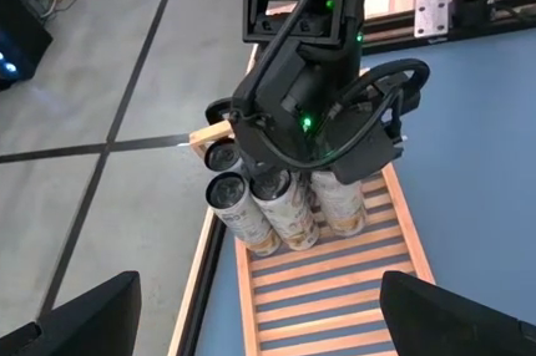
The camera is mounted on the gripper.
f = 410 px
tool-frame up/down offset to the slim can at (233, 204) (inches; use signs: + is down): 3.9
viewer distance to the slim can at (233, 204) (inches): 19.5
